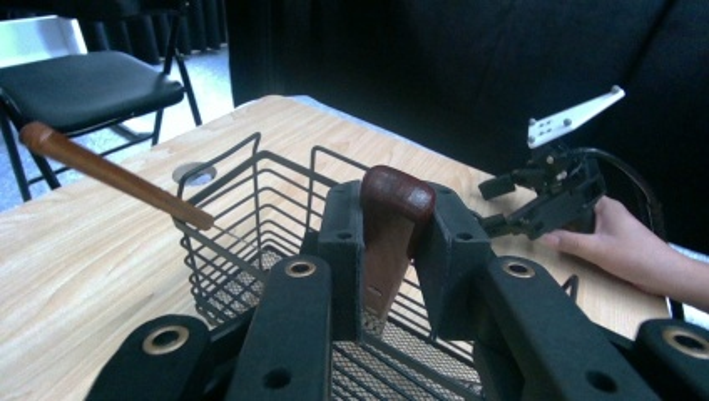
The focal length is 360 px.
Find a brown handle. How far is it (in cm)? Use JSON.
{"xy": [42, 139], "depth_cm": 12.9}
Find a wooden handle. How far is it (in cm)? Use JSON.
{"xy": [397, 197], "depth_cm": 8.9}
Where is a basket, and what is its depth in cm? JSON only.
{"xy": [246, 243], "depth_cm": 35.2}
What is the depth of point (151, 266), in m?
0.323
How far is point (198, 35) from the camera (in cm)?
236.4
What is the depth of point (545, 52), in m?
1.060
